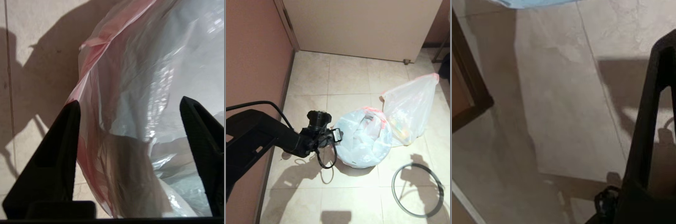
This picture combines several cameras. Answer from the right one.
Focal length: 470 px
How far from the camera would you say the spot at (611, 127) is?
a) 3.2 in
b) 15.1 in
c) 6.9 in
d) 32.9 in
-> d
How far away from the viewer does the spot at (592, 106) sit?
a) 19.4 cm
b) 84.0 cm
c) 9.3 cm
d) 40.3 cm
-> b
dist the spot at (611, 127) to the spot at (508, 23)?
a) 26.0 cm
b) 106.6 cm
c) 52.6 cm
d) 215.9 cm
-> a
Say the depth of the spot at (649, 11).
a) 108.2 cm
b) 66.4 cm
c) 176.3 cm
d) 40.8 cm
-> b
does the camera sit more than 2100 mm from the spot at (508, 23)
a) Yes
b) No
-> b
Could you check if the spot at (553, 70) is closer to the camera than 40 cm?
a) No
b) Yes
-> a
